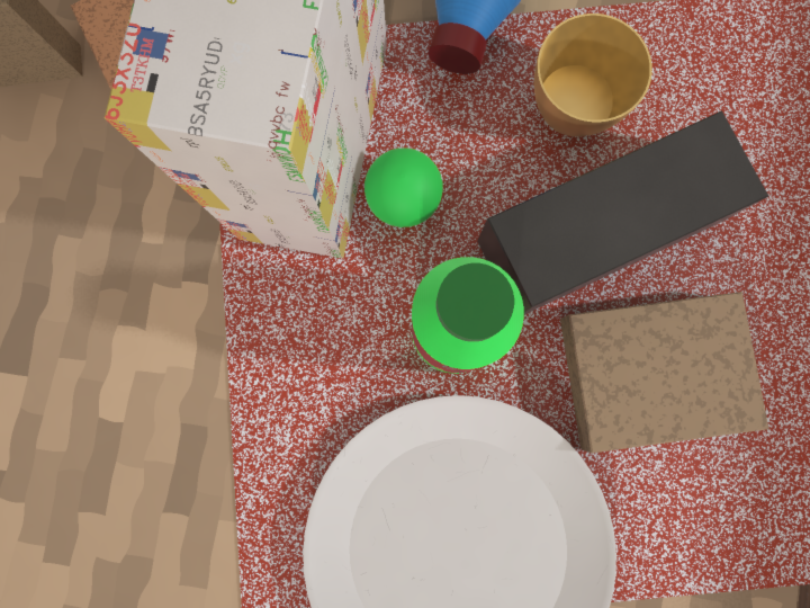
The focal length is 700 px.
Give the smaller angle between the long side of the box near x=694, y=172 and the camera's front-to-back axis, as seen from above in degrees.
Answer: about 68°
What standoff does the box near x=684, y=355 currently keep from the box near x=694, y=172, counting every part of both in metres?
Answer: about 0.011 metres
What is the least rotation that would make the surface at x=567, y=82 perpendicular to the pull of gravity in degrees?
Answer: about 0°
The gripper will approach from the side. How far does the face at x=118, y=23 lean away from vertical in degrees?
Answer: about 90°
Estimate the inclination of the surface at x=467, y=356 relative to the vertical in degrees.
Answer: about 26°
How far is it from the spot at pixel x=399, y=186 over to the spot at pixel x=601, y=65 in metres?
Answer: about 0.144 metres
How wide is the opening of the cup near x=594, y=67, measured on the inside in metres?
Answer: about 0.057 metres
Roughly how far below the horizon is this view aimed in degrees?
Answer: about 83°
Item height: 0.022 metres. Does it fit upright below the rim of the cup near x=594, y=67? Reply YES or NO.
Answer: YES
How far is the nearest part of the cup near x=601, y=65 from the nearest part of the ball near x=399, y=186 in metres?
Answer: about 0.065 metres
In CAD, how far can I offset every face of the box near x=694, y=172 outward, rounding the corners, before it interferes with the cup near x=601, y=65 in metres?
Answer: about 0.020 metres
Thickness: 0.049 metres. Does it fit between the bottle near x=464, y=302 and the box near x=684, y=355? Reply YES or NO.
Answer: NO
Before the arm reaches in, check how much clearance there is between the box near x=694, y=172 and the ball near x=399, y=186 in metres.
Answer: about 0.027 metres
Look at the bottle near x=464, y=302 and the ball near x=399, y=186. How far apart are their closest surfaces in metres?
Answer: about 0.035 metres
